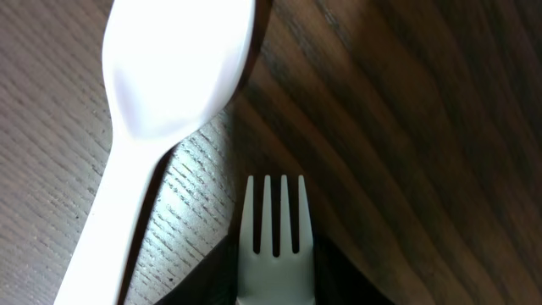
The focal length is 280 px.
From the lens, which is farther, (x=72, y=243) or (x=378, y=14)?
(x=72, y=243)

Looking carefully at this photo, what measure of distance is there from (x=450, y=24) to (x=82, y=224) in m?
0.127

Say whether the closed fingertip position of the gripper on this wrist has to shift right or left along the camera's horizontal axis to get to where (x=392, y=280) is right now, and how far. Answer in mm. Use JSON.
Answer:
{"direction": "right", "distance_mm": 45}

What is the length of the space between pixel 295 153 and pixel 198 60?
38 millimetres

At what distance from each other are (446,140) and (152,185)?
9.1 cm

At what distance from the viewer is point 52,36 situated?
72mm

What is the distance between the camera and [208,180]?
86mm

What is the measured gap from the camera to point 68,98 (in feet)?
0.256

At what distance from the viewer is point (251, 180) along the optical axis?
86mm

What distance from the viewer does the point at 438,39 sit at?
72 mm

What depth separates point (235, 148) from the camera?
0.083m

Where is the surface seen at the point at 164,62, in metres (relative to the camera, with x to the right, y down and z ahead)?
(-0.028, -0.023, 0.070)

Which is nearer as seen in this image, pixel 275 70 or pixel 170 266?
pixel 275 70

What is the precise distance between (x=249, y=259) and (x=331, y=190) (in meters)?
0.033

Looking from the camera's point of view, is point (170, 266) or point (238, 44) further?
point (170, 266)

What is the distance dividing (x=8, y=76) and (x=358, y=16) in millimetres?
97

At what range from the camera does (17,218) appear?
0.092m

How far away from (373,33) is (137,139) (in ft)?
0.230

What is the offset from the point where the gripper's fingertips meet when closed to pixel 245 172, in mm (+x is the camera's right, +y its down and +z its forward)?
(-8, -28, -9)

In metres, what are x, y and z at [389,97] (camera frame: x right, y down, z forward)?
(0.033, -0.016, 0.078)

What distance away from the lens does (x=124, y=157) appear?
82 mm

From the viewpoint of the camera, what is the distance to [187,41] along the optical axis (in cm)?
6.9

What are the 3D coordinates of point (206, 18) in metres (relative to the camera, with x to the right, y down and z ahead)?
(-0.016, -0.033, 0.067)

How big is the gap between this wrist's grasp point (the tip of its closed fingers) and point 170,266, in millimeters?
36
